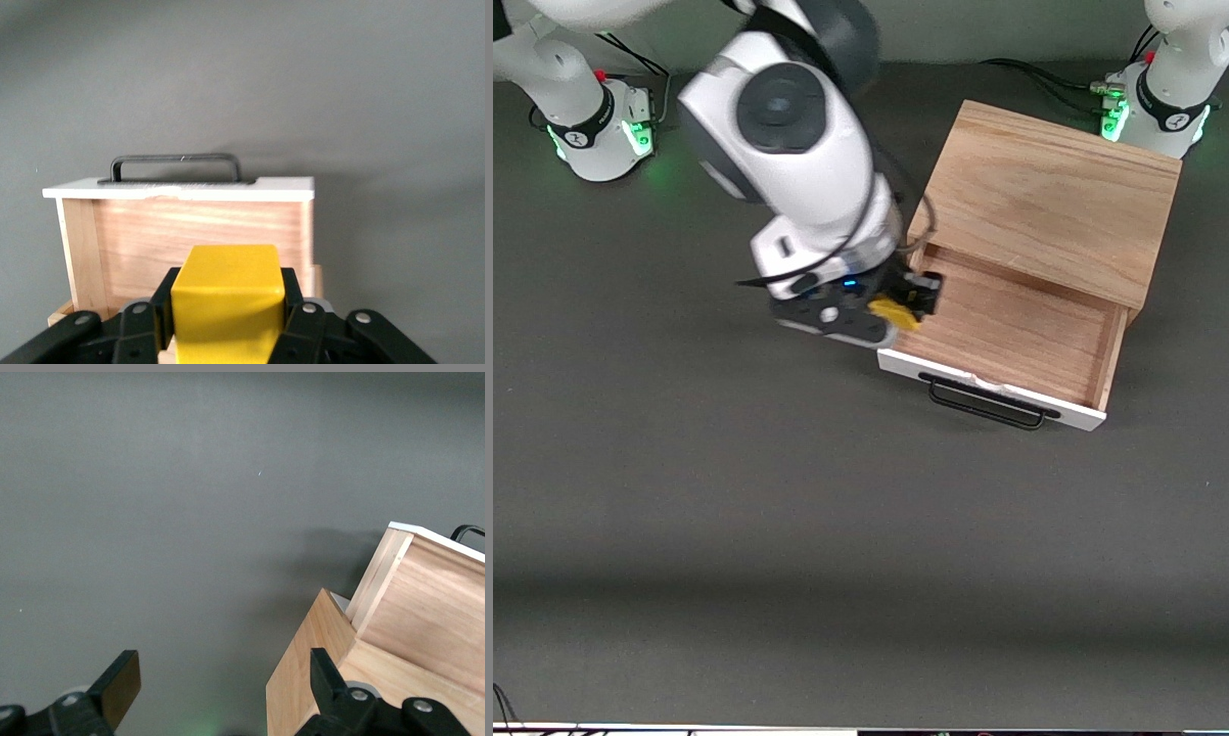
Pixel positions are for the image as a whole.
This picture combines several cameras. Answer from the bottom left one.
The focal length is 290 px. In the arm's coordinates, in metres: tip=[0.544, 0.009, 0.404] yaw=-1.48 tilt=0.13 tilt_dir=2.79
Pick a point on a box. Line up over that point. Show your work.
Box: at (423, 674)
Going straight down, the gripper lands at: (251, 544)
Gap right in the picture ~ 0.232 m
Gap up in the picture ~ -0.143 m
Picture right, in the arm's axes = (cos(yaw), sin(yaw)) = (cos(-1.48), sin(-1.48)) = (0.091, -0.996)
Picture up, in the arm's axes = (-sin(yaw), cos(yaw)) = (0.996, 0.091)
Move = gap right * picture right + gap up * picture up = 0.232 * (0.091, -0.996) + (-0.143) * (0.996, 0.091) = (-0.121, -0.244) m
Goal = tip + move = (0.544, 0.009) + (-0.121, -0.244) = (0.423, -0.235) m
Length of the move = sqrt((-0.121)**2 + (-0.244)**2) = 0.272 m
Already lined up (within 0.02 m)? 0.272 >= 0.02, so no
